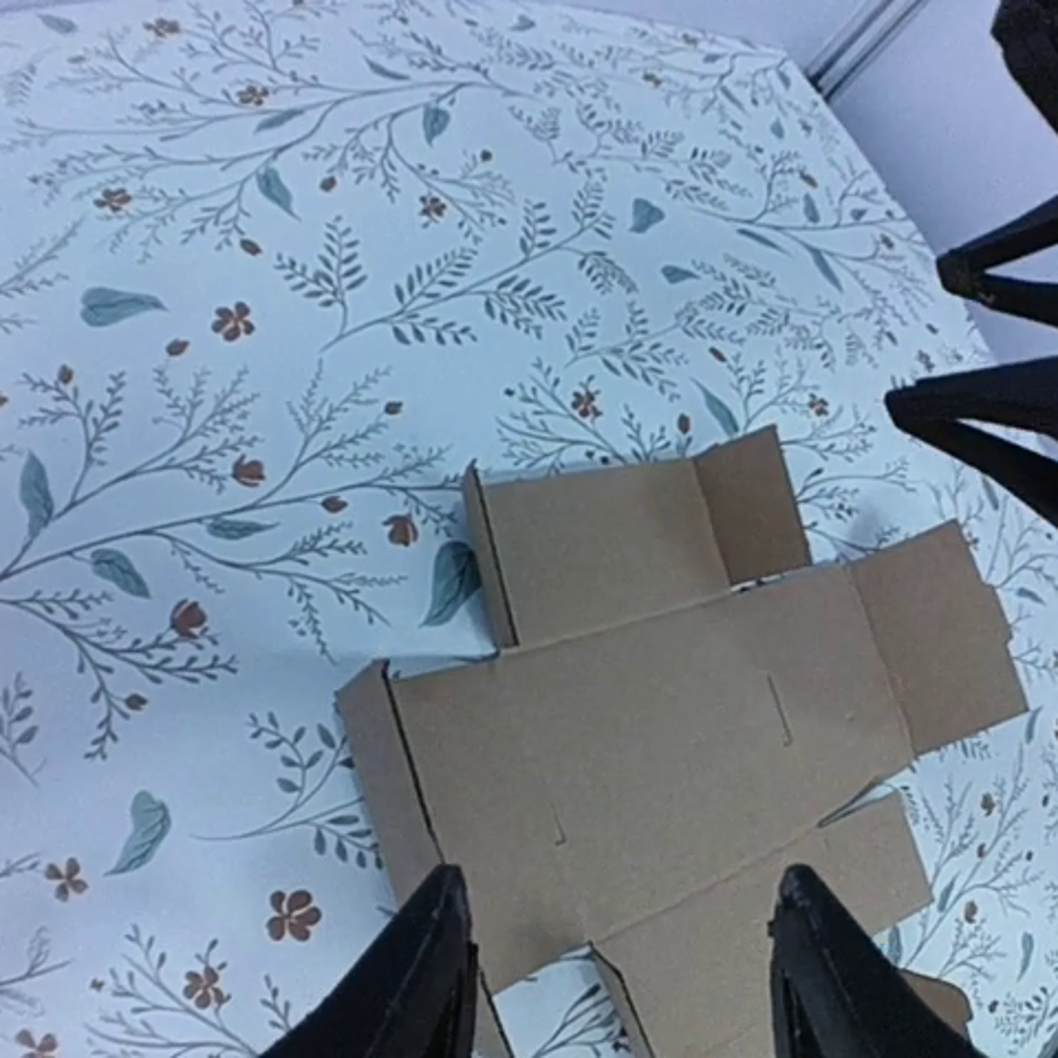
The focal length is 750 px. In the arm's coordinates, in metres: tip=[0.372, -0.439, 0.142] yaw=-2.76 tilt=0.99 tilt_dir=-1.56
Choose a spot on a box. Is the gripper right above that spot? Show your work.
Box: pixel (620, 776)
Where the gripper would land: (402, 871)
Error right in the image: about 0.075 m
Error up in the image: about 0.036 m
Image right, in the arm's axes = (cos(yaw), sin(yaw)) = (cos(-2.76), sin(-2.76)) = (-0.928, -0.372)
Image up, in the arm's axes = (-sin(yaw), cos(yaw)) = (0.372, -0.928)
Move = error right * image right + error up * image up = 0.075 * (-0.928, -0.372) + 0.036 * (0.372, -0.928) = (-0.056, -0.061) m
Target = tip + move = (0.372, -0.439) + (-0.056, -0.061) = (0.316, -0.500) m
Length of the move = sqrt((-0.056)^2 + (-0.061)^2) = 0.083 m
Lined up (within 0.02 m)? 0.083 >= 0.02, so no
